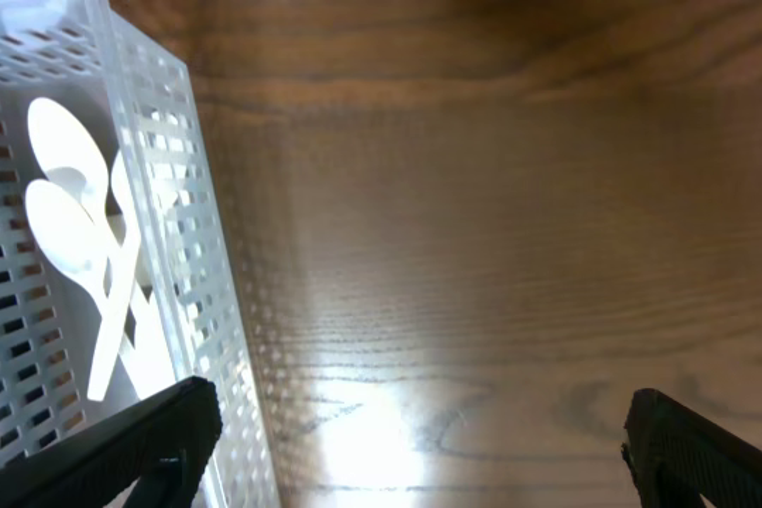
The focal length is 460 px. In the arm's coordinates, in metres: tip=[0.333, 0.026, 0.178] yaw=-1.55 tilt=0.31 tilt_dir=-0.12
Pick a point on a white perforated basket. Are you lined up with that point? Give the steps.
White perforated basket: pixel (58, 50)
Spot straight below the gripper: (407, 271)
Error right in the picture ≈ -0.170 m
Error up in the picture ≈ 0.117 m
Picture right, in the arm's axes = (cos(yaw), sin(yaw)) = (cos(-1.55), sin(-1.55)) = (0.021, -1.000)
Picture up, in the arm's axes = (-sin(yaw), cos(yaw)) = (1.000, 0.021)
Move = error right · picture right + error up · picture up = -0.170 · (0.021, -1.000) + 0.117 · (1.000, 0.021) = (0.113, 0.172) m
Goal = tip + move = (0.333, 0.026) + (0.113, 0.172) = (0.446, 0.198) m
Length of the move = √(0.113² + 0.172²) = 0.206 m
Lined up (within 0.02 m)? 0.206 ≥ 0.02, so no
